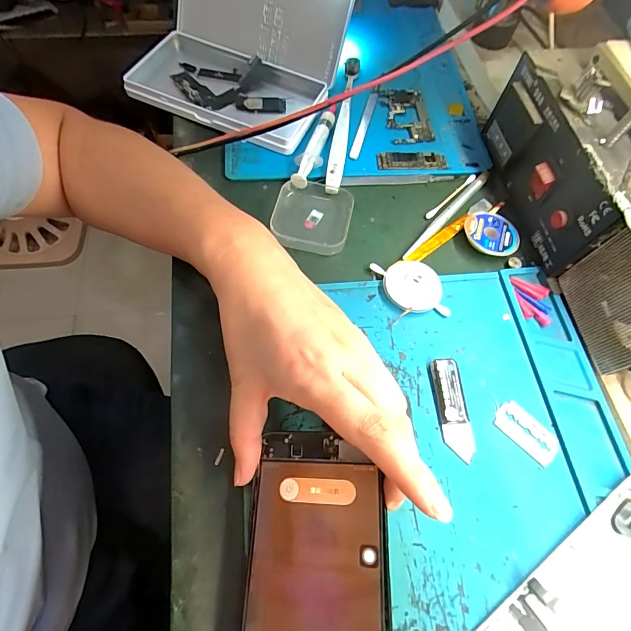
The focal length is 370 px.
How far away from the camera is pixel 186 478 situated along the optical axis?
0.229m

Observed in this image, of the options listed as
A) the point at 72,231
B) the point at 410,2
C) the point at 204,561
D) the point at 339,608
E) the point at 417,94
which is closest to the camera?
the point at 339,608

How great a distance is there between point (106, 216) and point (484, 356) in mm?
297

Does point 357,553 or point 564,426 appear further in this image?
point 564,426

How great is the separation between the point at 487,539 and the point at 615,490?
87mm

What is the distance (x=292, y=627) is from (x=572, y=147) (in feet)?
1.092

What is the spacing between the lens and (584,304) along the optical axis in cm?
27.3

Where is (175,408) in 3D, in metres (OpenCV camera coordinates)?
(-0.092, 0.061, 0.246)

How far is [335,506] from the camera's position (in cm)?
20.4

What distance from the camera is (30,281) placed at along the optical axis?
102.5cm

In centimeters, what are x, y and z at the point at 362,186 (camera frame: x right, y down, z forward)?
(4.2, -11.5, 33.4)

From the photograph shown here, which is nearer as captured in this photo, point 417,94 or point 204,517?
point 204,517

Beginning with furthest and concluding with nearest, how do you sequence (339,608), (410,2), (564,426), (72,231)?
1. (72,231)
2. (410,2)
3. (564,426)
4. (339,608)

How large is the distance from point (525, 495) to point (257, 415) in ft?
0.570

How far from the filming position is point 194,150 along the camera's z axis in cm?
32.9

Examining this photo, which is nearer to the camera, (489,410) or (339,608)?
(339,608)

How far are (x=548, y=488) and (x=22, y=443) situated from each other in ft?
1.191

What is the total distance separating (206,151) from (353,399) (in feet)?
0.865

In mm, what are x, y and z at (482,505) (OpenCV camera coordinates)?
(103, 117, 230)

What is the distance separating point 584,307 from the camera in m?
0.274

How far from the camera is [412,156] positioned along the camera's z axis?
34.7 cm

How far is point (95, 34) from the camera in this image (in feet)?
2.599

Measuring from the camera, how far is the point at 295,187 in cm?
32.3
